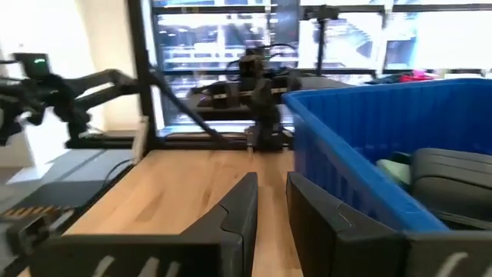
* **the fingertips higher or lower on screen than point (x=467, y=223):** Higher.
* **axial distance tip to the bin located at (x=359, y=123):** 0.270 meters.
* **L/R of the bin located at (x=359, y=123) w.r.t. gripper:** Right.
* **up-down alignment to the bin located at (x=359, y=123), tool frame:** Down: 0.056 meters.
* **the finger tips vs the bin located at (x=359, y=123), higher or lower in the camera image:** Lower.
